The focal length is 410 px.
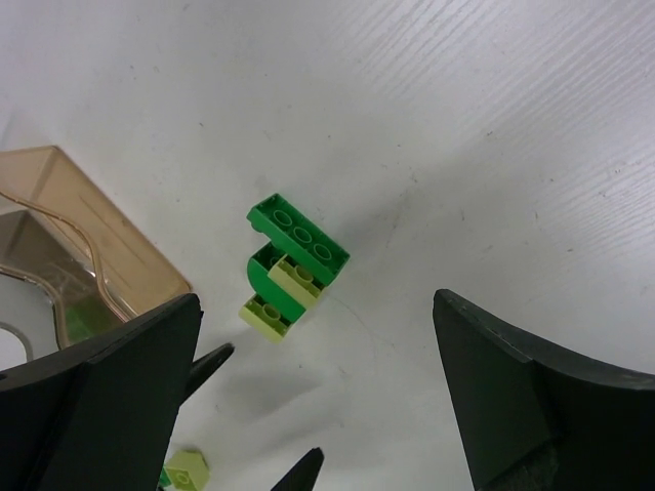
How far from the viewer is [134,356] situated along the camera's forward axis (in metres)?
0.100

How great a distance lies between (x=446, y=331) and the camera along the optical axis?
0.133m

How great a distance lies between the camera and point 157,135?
0.904ft

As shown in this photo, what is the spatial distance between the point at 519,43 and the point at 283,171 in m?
0.144

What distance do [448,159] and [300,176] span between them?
89 millimetres

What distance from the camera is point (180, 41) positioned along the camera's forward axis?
24.4cm

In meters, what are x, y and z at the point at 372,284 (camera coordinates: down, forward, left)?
(0.025, 0.265, -0.029)

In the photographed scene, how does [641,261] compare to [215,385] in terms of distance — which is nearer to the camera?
[641,261]

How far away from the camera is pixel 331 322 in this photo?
287mm

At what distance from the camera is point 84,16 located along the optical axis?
259mm

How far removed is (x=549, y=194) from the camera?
210 millimetres

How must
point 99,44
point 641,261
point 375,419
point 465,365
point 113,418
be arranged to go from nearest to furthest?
point 113,418 < point 465,365 < point 641,261 < point 99,44 < point 375,419

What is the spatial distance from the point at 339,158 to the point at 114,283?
0.233m

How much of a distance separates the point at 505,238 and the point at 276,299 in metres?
0.139

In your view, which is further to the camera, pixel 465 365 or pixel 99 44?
pixel 99 44

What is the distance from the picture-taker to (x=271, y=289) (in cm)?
24.6

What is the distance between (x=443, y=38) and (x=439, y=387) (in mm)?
217

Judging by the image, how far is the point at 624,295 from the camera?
217 mm

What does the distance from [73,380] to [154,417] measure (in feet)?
0.130

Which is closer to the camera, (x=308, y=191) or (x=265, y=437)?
(x=308, y=191)

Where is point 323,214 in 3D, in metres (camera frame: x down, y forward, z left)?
(-0.019, 0.257, 0.003)

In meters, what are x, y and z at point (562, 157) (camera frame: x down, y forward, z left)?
(-0.044, 0.202, -0.118)

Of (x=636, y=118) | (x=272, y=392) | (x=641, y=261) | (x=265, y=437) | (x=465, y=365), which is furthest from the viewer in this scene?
(x=265, y=437)
